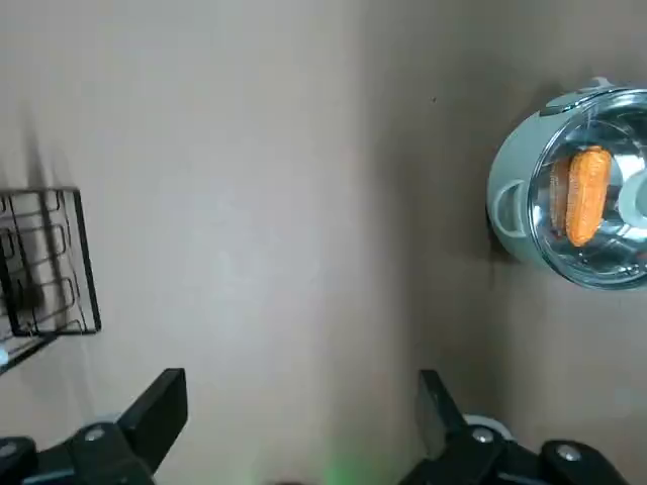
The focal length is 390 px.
Operator: What's the z-distance of the spot at (392,338) from the camera? A rough figure will do. Reply in plain English.
Robot: I'd say 633 mm.
Operator: the depth at the spot at (609,88)? A rough figure will do. Reply in plain English.
Robot: Depth: 456 mm.
Operator: distance from camera to the spot at (43,26)? A rough figure will do. Reply in plain English.
Robot: About 533 mm from the camera.
Operator: closest to cam between the spot at (631,343) and the spot at (546,19)? Reply in plain English.
Robot: the spot at (546,19)
